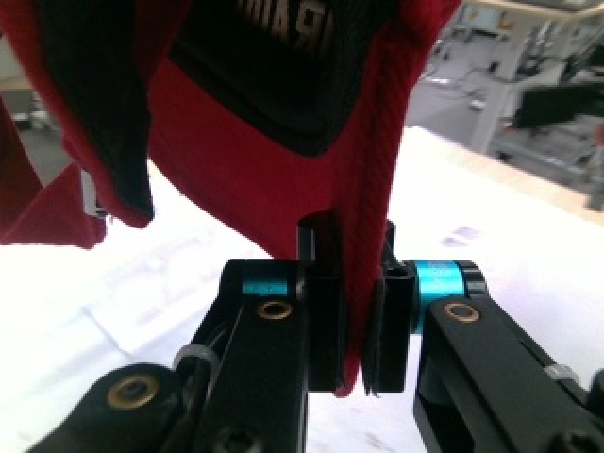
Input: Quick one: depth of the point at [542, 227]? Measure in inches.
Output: It's roughly 17.6 in from the lens.
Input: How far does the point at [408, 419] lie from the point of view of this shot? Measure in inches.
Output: It's roughly 10.1 in from the lens.
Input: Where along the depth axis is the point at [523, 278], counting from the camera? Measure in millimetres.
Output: Looks like 377 mm.
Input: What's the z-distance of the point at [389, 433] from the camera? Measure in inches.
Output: About 9.8 in.
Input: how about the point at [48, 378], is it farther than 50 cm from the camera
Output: No.
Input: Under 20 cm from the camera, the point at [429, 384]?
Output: Yes.
